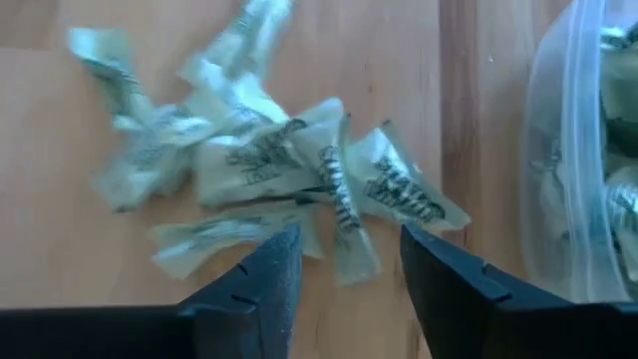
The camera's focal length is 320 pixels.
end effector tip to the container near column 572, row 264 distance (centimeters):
7.3
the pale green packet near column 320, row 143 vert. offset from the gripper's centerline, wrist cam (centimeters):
2.6 up
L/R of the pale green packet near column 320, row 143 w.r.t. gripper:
left
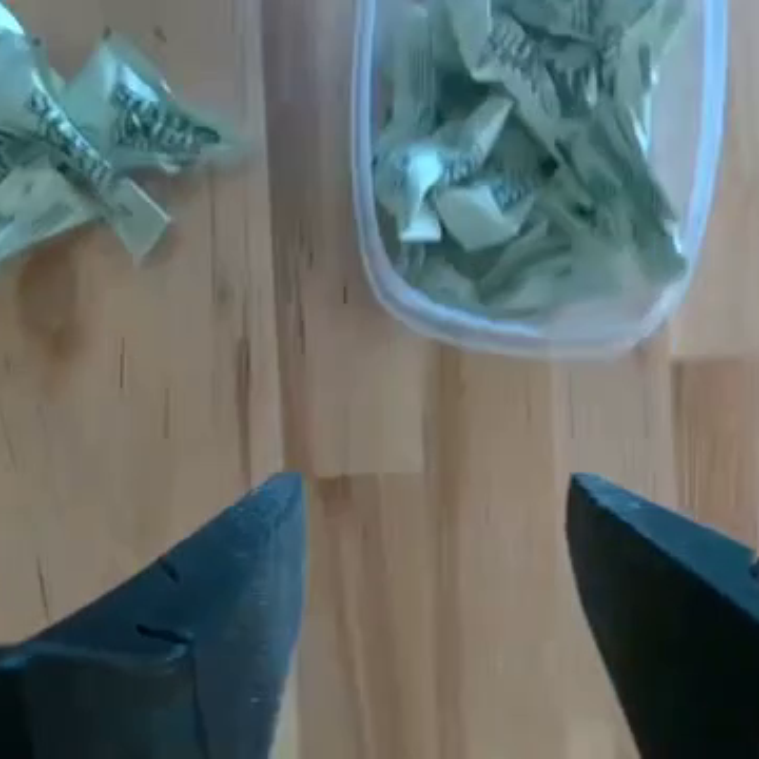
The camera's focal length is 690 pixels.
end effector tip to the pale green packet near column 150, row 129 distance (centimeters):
14.1
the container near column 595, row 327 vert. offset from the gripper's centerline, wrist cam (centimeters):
0.5 up
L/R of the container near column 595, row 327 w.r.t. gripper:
right
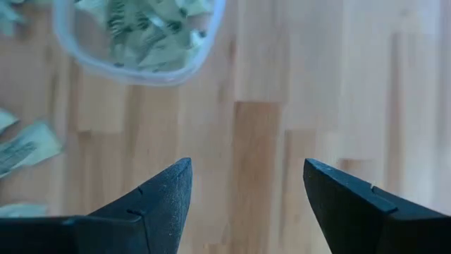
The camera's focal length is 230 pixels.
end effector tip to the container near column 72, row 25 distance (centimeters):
18.0
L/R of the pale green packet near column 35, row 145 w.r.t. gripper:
left
